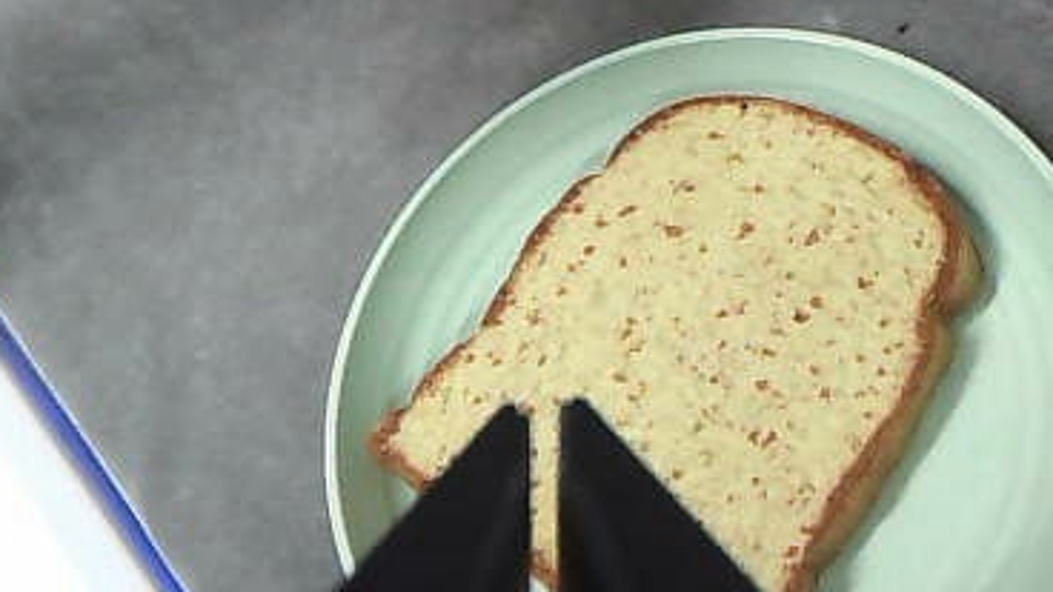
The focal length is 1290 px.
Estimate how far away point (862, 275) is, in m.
0.31
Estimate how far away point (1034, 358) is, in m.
0.30
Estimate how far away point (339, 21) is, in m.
0.46
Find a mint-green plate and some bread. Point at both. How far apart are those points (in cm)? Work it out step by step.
Mint-green plate: at (957, 584), depth ≈ 29.0 cm
Bread: at (748, 290), depth ≈ 32.1 cm
Gap in the image plane ≈ 7.4 cm
Depth gap = 32.1 - 29.0 = 3.1 cm
Straight-line distance = sqrt(gap in the image plane^2 + depth gap^2) = sqrt(7.4^2 + 3.1^2) = 8.0 cm
